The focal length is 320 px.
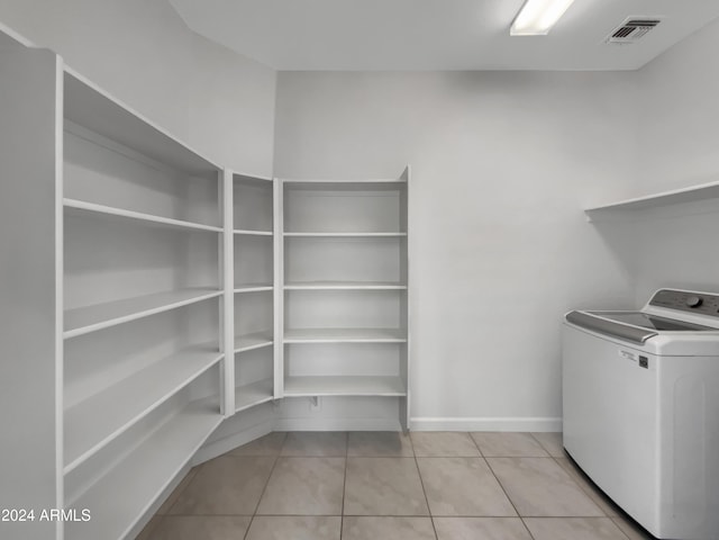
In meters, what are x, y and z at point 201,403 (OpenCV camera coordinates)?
(-1.02, 0.86, 2.07)

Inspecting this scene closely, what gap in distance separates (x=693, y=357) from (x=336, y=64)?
2.73 m

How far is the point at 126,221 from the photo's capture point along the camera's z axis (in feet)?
4.53

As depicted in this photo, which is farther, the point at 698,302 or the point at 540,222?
the point at 540,222

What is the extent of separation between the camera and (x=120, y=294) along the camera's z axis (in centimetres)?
151

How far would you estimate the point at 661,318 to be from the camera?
1.95 meters

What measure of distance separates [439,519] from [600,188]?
2.54m

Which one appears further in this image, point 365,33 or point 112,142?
point 365,33

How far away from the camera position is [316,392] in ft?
7.22

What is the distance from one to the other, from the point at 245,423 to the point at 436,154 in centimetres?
247

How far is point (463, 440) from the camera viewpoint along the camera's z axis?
7.84 ft

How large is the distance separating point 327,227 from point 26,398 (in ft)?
6.06

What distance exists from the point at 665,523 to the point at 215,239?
283 centimetres

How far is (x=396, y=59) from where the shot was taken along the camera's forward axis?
2293 mm

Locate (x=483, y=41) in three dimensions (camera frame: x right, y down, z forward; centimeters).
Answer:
(82, -151, 211)

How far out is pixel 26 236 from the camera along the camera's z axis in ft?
2.78

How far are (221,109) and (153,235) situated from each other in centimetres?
104

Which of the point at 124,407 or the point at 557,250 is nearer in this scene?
the point at 124,407

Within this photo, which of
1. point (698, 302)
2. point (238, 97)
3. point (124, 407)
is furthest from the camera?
point (238, 97)

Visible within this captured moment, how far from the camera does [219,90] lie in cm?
219

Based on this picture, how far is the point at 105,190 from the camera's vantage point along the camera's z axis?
1.42 m

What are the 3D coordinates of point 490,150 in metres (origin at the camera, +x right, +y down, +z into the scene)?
(1.01, -0.93, 2.48)

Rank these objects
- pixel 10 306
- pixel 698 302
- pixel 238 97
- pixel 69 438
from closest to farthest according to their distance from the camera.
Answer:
pixel 10 306, pixel 69 438, pixel 698 302, pixel 238 97
